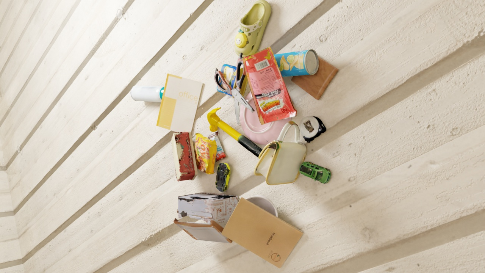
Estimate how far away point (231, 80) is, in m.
1.12
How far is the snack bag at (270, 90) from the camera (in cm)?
99.2
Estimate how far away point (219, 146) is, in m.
1.20
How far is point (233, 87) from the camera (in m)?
1.08
